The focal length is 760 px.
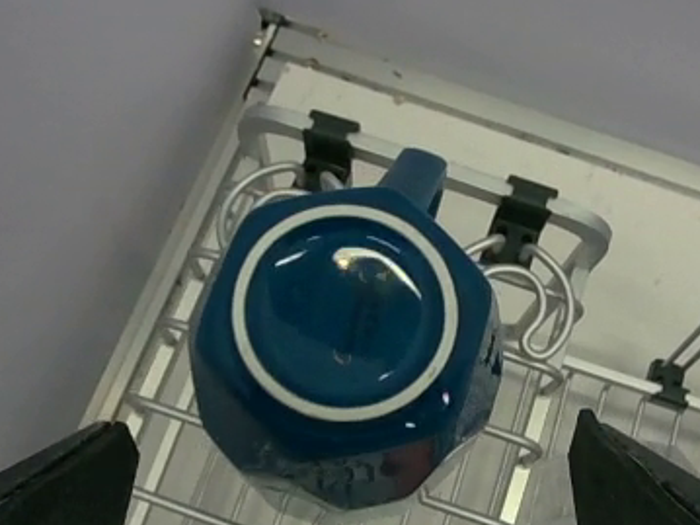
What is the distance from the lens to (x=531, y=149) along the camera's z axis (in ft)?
1.86

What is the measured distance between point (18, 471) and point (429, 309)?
0.272 ft

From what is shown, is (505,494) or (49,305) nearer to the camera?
(505,494)

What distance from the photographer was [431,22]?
0.56 m

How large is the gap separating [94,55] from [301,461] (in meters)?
0.35

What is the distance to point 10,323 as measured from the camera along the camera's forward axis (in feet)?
1.41

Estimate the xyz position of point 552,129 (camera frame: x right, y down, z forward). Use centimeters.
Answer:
(15.4, -9.9, 57.8)

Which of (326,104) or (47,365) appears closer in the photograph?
(47,365)

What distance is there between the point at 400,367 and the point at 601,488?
48 mm

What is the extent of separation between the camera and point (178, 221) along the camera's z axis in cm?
57.8

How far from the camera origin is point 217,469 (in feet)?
1.58

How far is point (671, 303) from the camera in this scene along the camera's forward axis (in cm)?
52.2

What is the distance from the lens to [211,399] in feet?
0.55

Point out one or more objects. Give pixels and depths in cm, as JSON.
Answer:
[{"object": "dark blue mug", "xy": [346, 328], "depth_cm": 15.8}]

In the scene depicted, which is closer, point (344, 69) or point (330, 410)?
point (330, 410)

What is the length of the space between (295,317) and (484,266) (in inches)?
5.58

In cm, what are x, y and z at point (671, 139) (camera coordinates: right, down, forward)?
(24.1, -9.1, 56.5)

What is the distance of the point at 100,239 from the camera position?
1.640 ft
